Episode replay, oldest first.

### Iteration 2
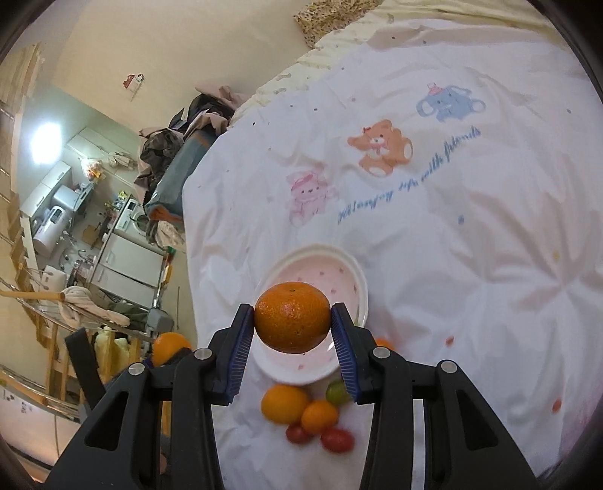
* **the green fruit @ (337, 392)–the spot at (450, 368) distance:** 19.5 cm
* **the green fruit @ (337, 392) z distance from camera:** 21.9 cm

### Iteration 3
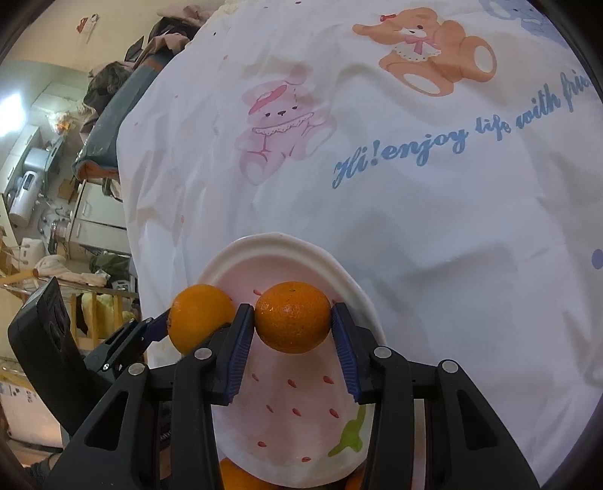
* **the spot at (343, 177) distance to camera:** 14.2 cm

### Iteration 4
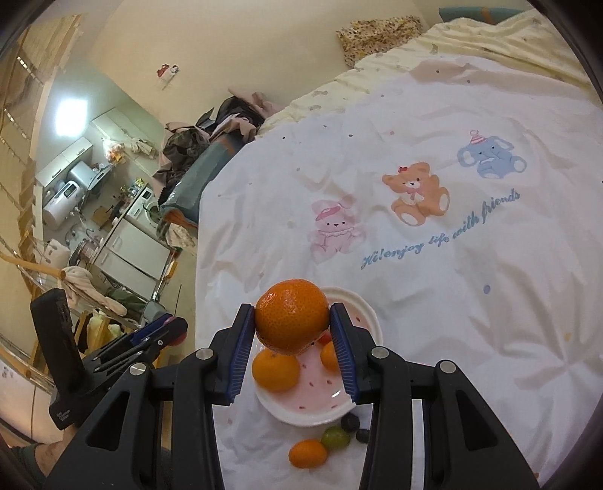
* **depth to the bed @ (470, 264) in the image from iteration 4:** 22.0 cm
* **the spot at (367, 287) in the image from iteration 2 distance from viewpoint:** 25.3 cm
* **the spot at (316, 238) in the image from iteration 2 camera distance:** 36.8 cm
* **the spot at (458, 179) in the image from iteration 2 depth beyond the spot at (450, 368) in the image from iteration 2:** 16.1 cm
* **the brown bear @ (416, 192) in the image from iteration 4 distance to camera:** 32.9 cm
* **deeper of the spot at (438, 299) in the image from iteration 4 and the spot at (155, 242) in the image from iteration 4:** The spot at (155, 242) in the image from iteration 4
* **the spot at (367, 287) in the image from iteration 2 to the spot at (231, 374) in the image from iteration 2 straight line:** 21.1 cm
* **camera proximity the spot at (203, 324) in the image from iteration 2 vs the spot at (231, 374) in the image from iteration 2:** The spot at (231, 374) in the image from iteration 2
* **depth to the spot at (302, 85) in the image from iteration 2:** 72.5 cm
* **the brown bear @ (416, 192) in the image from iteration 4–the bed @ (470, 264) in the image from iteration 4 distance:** 15.6 cm
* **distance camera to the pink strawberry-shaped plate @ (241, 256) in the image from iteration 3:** 17.9 cm
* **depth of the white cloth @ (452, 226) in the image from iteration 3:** 9.6 cm
